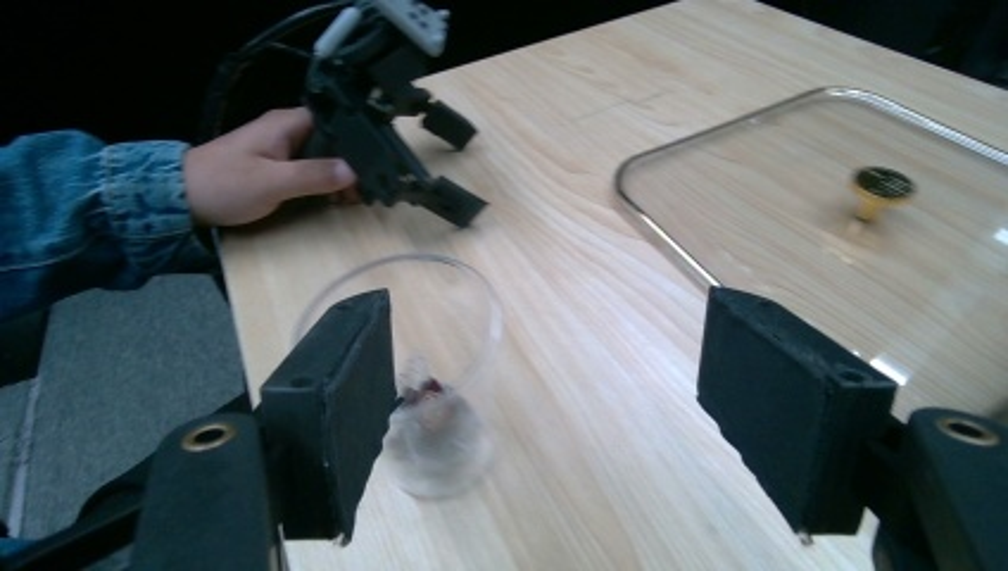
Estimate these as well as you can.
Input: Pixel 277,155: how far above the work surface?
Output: approximately 2.2in
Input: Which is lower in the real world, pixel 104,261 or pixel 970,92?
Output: pixel 970,92
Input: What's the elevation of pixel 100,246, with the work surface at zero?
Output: approximately 1.4in
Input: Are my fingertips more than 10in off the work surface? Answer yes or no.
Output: no
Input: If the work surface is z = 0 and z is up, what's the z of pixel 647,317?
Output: approximately 0.0in
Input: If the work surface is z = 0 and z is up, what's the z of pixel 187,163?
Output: approximately 2.5in
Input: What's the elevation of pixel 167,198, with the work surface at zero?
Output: approximately 2.1in
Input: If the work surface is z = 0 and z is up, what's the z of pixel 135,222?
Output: approximately 1.8in
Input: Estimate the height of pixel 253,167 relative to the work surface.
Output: approximately 2.2in
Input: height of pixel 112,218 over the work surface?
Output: approximately 2.0in
